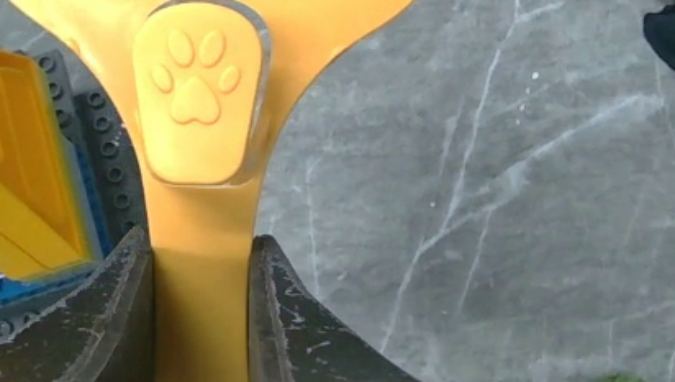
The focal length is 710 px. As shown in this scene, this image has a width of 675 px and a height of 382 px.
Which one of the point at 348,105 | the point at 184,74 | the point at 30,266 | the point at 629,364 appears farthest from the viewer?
the point at 348,105

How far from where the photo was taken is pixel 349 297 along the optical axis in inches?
15.16

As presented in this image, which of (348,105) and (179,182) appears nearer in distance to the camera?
(179,182)

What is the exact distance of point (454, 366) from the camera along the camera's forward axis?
0.376 metres

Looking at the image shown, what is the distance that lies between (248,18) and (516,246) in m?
0.306

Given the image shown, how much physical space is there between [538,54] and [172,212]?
13.24 inches

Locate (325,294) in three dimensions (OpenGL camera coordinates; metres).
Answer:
(-0.008, -0.055, -0.385)

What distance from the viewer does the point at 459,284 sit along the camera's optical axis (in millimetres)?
386

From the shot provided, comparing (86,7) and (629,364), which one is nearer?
(86,7)

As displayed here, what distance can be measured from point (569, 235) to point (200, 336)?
0.333 metres

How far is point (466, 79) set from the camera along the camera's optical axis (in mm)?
415

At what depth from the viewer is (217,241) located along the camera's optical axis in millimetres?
126

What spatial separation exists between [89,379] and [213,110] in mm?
51

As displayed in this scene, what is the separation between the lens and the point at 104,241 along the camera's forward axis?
344 millimetres

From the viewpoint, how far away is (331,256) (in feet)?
1.281

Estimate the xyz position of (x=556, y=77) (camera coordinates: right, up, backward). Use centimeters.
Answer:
(12.1, 6.4, -41.5)

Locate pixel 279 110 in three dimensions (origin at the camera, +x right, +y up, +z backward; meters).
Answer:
(-0.011, 0.014, -0.125)

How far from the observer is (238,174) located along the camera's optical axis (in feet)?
0.383

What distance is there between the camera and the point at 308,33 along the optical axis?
124 millimetres

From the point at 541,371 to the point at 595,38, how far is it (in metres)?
0.188

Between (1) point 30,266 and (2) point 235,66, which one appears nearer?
(2) point 235,66

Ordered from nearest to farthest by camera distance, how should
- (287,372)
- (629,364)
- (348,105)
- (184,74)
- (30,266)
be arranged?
(287,372) → (184,74) → (30,266) → (629,364) → (348,105)

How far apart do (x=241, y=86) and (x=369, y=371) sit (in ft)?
0.166
